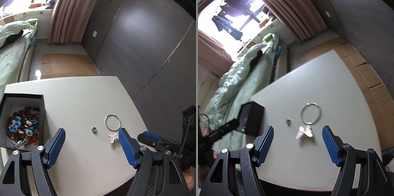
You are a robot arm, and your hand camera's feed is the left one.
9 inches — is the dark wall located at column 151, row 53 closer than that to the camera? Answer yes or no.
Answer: No.
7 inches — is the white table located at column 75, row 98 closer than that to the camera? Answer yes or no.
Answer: No.
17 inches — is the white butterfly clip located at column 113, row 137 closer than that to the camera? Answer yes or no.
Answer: Yes.
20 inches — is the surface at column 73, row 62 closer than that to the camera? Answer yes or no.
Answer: No.
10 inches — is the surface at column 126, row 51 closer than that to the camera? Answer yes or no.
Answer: No.
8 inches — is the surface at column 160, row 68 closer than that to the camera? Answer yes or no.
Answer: No.
